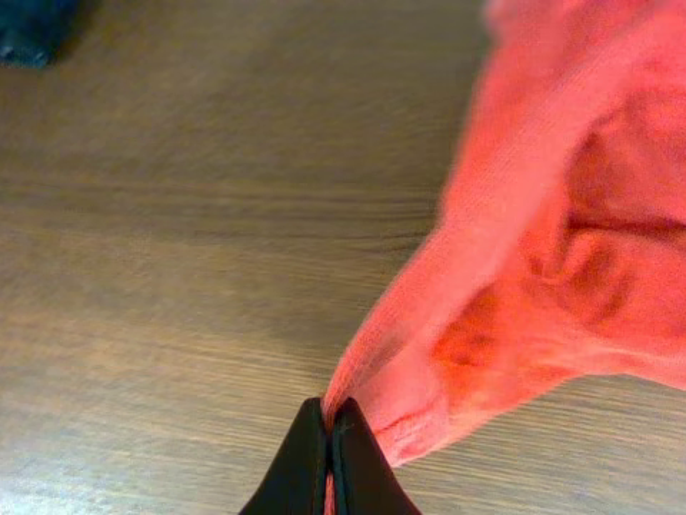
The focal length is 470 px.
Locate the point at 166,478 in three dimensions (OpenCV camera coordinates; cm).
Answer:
(-8.5, 10.7, 22.1)

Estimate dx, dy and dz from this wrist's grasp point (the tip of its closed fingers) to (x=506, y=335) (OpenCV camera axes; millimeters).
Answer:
(77, 2, 118)

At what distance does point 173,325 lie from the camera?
23.9cm

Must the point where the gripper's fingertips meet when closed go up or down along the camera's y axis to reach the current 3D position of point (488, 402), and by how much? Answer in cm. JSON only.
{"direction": "down", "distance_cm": 3.2}

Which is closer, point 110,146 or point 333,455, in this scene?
point 333,455

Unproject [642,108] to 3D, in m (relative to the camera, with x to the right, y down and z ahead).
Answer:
(0.147, -0.073, 0.228)

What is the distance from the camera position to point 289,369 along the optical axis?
9.02 inches

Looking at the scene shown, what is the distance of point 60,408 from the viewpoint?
23.3 cm

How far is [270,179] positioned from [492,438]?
0.17 meters

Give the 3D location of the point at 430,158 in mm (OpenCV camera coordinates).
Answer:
(47, -53, 250)

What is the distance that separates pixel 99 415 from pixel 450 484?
0.574ft

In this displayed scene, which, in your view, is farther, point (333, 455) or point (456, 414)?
point (456, 414)

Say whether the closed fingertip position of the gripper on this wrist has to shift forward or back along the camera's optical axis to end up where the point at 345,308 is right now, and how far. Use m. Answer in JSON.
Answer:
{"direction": "forward", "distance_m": 0.139}

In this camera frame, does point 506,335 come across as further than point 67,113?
No

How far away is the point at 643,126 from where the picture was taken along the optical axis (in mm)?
226

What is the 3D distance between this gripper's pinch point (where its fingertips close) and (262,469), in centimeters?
14.5

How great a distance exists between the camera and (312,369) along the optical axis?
0.23 meters

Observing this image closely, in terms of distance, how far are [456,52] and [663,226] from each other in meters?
0.14

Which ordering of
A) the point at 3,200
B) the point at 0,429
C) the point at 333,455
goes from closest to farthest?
the point at 333,455, the point at 0,429, the point at 3,200

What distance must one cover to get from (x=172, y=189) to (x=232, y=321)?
8.3 centimetres

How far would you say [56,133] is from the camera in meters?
0.27

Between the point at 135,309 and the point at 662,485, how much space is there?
26.4cm

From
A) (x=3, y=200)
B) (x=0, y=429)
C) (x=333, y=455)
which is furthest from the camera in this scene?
(x=3, y=200)

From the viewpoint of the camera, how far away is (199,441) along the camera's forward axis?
0.735 ft

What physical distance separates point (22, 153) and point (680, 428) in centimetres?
37.5

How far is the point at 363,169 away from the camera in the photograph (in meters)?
0.25

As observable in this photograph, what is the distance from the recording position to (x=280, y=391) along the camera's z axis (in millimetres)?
227
